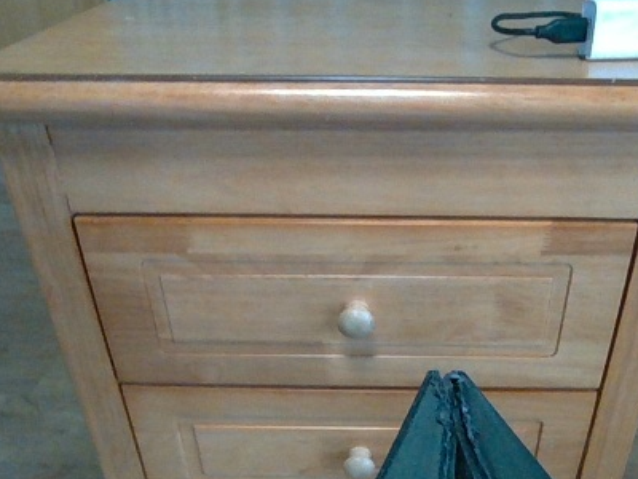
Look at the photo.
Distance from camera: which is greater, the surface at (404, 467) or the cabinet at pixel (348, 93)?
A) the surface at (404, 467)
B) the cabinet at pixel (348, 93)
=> B)
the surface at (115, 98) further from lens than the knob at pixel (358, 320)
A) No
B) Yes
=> A)
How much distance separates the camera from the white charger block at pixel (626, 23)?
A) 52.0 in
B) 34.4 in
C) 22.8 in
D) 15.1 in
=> D)
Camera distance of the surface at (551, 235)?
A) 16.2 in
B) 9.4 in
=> A)
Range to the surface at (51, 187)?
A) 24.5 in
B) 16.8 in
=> B)
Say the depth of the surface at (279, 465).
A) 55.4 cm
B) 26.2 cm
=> A)
